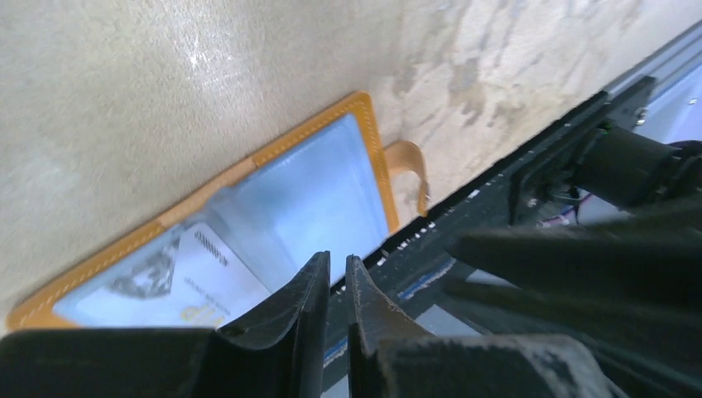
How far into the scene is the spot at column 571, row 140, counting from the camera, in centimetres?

approx. 30.3 centimetres

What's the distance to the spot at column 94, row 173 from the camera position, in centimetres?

approx. 11.5 centimetres

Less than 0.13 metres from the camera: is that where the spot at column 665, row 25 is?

no

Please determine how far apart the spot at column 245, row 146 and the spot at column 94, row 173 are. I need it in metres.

approx. 0.051 metres

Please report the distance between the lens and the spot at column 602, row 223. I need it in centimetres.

approx. 10.4 centimetres

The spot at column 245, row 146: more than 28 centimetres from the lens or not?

no

